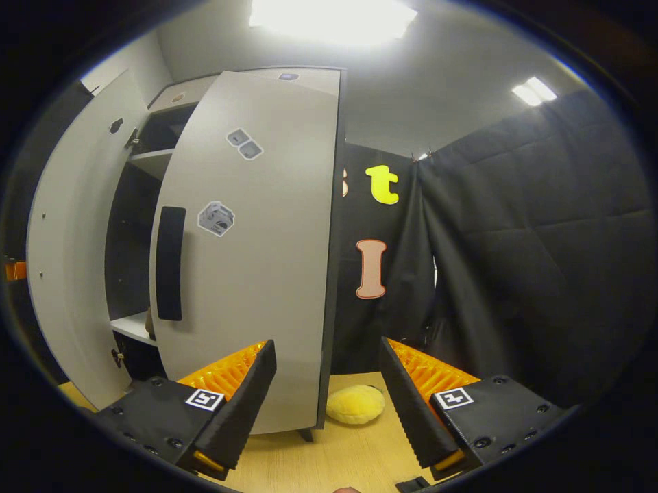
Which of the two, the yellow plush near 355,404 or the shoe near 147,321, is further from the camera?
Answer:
the yellow plush
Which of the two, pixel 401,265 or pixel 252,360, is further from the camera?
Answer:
pixel 401,265
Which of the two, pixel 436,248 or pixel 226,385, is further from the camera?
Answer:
pixel 436,248
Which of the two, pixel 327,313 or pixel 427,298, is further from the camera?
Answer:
pixel 427,298
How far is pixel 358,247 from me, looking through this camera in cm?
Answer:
105.8cm
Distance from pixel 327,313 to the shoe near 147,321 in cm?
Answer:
37.3cm
